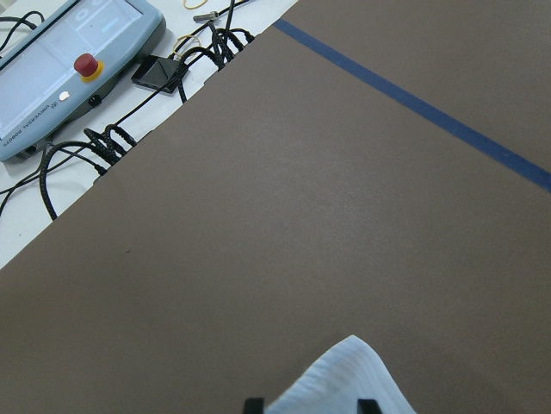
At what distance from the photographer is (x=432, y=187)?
0.240m

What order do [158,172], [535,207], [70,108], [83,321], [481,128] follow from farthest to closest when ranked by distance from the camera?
[70,108]
[158,172]
[83,321]
[481,128]
[535,207]

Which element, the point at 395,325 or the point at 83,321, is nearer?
the point at 395,325

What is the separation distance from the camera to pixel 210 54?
429 millimetres

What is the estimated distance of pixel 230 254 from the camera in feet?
0.865

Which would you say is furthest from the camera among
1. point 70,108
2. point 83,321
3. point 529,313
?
point 70,108

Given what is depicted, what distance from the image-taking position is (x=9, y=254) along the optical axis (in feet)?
1.575

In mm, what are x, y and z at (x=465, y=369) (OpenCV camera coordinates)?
(92, 80, 193)

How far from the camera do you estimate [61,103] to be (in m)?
0.528

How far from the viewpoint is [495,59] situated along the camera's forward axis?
0.869ft

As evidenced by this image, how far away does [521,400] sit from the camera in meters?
0.181

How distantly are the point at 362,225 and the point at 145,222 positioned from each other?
0.160 meters

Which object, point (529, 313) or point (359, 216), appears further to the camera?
point (359, 216)

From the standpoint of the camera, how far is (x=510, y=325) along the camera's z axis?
0.641ft

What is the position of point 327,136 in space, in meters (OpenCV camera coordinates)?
(0.036, -0.049, 0.280)

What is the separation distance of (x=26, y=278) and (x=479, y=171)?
334mm

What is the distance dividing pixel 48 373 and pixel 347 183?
0.236m

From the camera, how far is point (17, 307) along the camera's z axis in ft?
0.984

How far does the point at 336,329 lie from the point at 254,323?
0.161ft

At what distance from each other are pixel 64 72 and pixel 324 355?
0.551 m

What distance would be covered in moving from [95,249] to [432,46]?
290mm

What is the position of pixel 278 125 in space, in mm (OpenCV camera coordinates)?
(1, -60, 300)

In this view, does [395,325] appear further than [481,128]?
No
